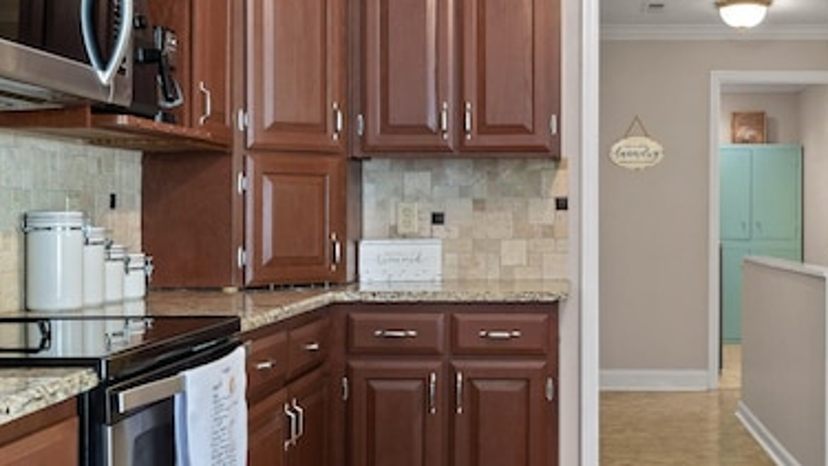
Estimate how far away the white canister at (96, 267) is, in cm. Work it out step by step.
Edge pixels: (95, 226), (93, 307)
Physical span ≈ 21.2 cm
Span in the image = √((95 − 93)² + (307 − 226)²) = 81 px
Focal length ≈ 1040 px
Depth = focal length × physical span ÷ span in the image = 1040 × 21.2 ÷ 81 = 272.2 cm
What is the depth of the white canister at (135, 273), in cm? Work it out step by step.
Edge pixels: (140, 252), (134, 299)
Physical span ≈ 13.6 cm
Span in the image = √((140 − 134)² + (299 − 252)²) = 47 px
Depth = focal length × physical span ÷ span in the image = 1040 × 13.6 ÷ 47 = 300.9 cm
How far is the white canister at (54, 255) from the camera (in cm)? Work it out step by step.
Edge pixels: (54, 210), (54, 313)
Physical span ≈ 24.9 cm
Span in the image = 313 − 210 = 103 px
Depth = focal length × physical span ÷ span in the image = 1040 × 24.9 ÷ 103 = 251.4 cm
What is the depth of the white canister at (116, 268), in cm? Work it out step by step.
Edge pixels: (117, 243), (112, 303)
Physical span ≈ 16.7 cm
Span in the image = √((117 − 112)² + (303 − 243)²) = 60 px
Depth = focal length × physical span ÷ span in the image = 1040 × 16.7 ÷ 60 = 289.5 cm
